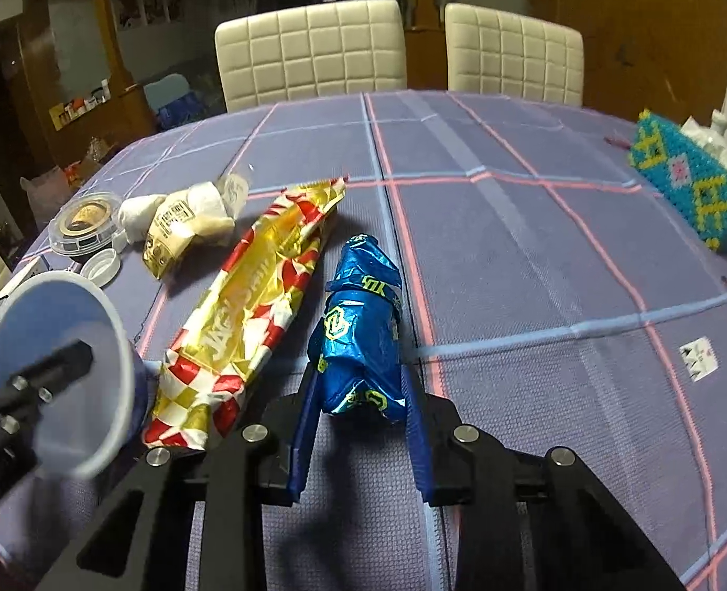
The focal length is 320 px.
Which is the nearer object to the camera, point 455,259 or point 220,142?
point 455,259

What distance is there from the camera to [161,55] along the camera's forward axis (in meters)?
2.560

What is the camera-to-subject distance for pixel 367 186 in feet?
0.829

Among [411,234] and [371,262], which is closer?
[371,262]

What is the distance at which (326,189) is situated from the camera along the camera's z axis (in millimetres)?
197

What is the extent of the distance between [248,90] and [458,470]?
0.726m

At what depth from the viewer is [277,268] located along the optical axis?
0.564 feet

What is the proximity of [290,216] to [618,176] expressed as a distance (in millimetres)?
368

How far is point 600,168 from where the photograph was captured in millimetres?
285

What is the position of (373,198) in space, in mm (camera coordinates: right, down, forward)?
(8, -74, 240)

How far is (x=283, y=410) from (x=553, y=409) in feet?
0.375

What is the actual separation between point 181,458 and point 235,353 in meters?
0.080

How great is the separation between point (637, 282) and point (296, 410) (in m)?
0.228

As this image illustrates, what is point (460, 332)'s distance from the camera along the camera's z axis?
0.154m

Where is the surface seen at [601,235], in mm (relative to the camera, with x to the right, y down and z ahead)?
(187, -47, 200)

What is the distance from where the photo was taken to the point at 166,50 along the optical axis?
8.657 ft

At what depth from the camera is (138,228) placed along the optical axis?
20.4cm

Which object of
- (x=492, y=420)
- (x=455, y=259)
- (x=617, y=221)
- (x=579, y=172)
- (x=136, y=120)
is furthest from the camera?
(x=136, y=120)

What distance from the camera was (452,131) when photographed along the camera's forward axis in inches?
13.41

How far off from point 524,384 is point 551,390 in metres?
0.014

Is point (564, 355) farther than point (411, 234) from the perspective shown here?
No

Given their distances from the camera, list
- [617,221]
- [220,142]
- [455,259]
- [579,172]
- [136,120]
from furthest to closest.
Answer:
[136,120] → [220,142] → [579,172] → [617,221] → [455,259]

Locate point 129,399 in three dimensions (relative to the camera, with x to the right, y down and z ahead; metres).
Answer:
(-0.085, 0.038, 0.091)
